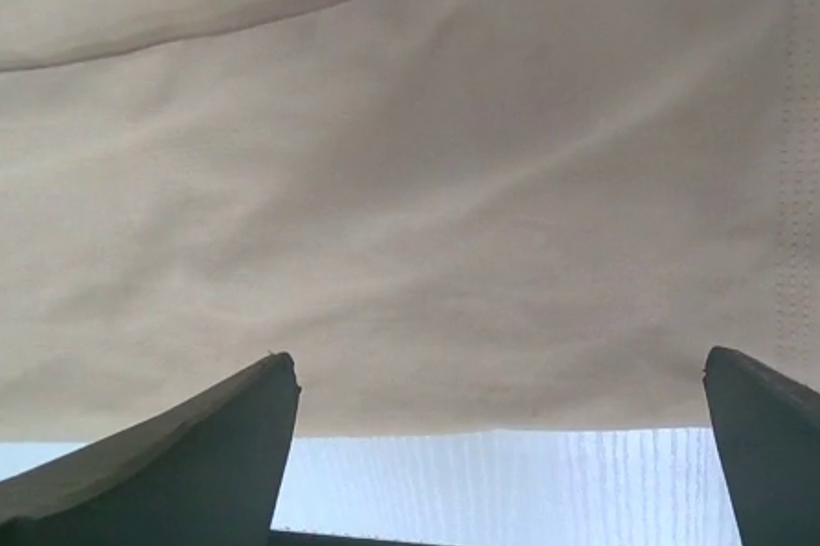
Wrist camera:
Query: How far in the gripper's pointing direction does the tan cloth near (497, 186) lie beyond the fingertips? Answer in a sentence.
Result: Along the tool axis, the tan cloth near (497, 186) sits beyond the tool tip by 0.058 m.
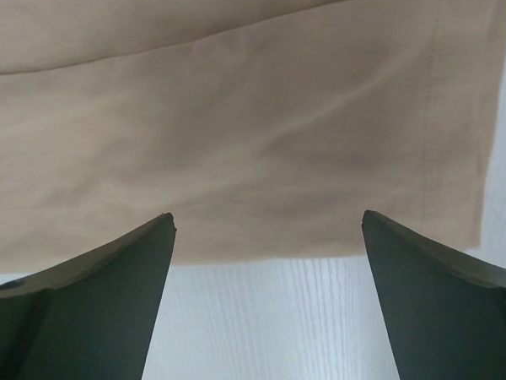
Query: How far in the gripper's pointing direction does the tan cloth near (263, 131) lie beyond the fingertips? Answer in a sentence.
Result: Along the tool axis, the tan cloth sits beyond the tool tip by 0.045 m.
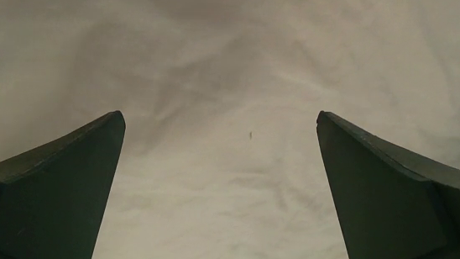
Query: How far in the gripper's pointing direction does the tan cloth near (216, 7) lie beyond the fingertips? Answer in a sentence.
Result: Along the tool axis, the tan cloth sits beyond the tool tip by 0.094 m.
